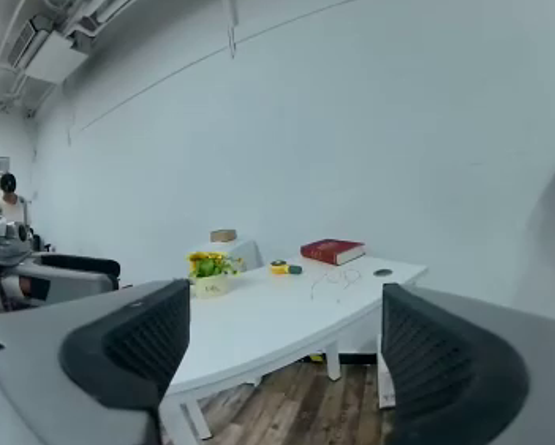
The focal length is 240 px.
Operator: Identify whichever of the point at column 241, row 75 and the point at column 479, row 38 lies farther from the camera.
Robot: the point at column 241, row 75
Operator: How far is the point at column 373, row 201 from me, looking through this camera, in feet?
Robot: approx. 4.0 ft
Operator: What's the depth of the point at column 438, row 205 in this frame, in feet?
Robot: approx. 3.6 ft
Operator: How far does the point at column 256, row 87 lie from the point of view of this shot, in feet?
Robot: approx. 4.5 ft
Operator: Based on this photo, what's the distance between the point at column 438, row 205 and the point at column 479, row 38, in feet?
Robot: approx. 3.2 ft
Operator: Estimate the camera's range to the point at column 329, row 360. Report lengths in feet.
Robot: approx. 4.4 ft
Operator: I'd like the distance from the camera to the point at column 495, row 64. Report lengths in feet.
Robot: approx. 2.7 ft
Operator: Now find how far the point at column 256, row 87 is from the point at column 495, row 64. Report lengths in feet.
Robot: approx. 4.7 ft
